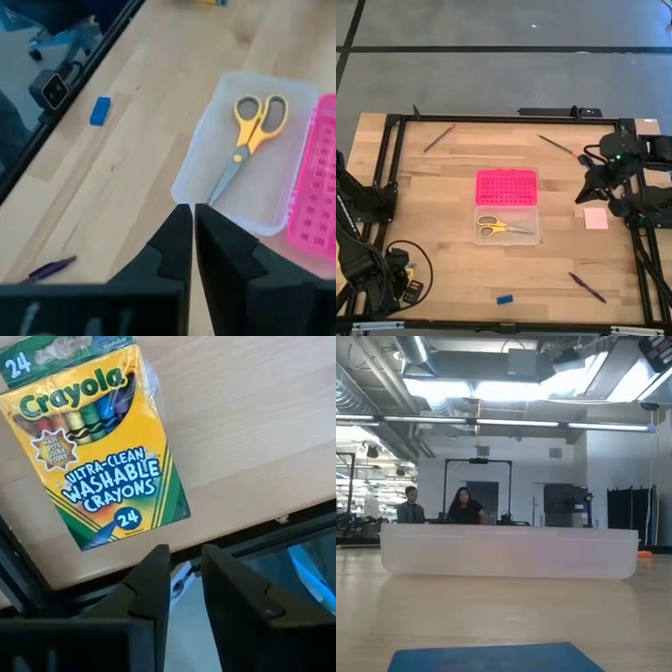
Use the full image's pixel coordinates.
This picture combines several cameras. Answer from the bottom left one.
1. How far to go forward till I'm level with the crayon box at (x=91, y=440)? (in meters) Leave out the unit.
0.057
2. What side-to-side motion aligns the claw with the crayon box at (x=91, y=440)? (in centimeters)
left 4.1
